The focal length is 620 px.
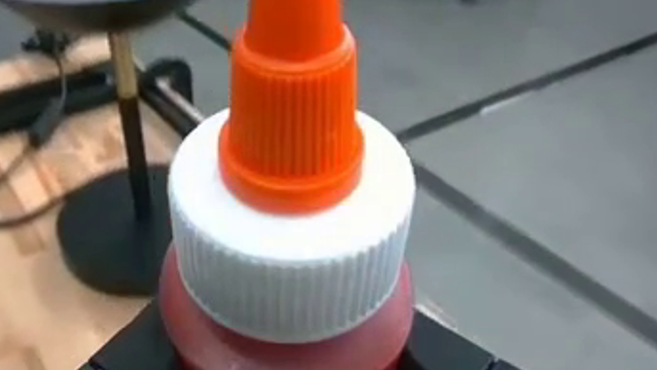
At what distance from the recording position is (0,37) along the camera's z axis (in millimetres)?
2736

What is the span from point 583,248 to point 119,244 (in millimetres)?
1676

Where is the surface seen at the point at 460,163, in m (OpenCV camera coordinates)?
(0.433, -0.069, 2.204)

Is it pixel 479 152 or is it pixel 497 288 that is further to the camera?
pixel 479 152

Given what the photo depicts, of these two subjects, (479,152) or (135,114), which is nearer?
(135,114)

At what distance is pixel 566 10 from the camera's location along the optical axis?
3.309 m

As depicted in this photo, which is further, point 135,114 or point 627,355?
point 627,355

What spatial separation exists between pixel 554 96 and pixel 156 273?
2.395m

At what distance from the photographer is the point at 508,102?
254.8 centimetres

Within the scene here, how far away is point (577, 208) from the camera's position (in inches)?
81.08

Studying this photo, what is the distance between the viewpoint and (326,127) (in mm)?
63

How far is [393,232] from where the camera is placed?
2.61 inches

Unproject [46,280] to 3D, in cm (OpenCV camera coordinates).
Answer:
(-23.4, 7.9, 48.6)

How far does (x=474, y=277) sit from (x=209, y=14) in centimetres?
201.5

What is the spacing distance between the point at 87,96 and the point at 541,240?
5.037ft

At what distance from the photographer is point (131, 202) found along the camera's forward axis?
0.534 m

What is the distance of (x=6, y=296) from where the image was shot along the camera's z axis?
1.535 ft
